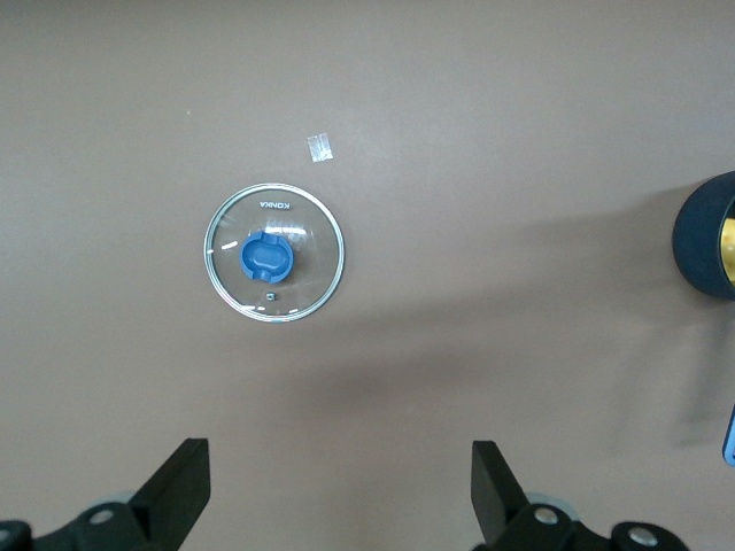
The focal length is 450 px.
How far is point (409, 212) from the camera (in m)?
0.547
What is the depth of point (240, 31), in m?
0.518
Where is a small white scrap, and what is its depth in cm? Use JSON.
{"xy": [319, 146], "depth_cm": 53.6}
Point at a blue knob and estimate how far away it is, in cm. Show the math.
Location: (267, 257)
Opposite edges: (241, 251), (292, 264)
Size in pixels = √((292 − 241)² + (264 − 251)²) = 53 px
Real size ≈ 6.0 cm
Depth = focal length × real size ÷ size in pixels = 450 × 6.0 ÷ 53 = 50.9 cm
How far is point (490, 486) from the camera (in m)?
0.123
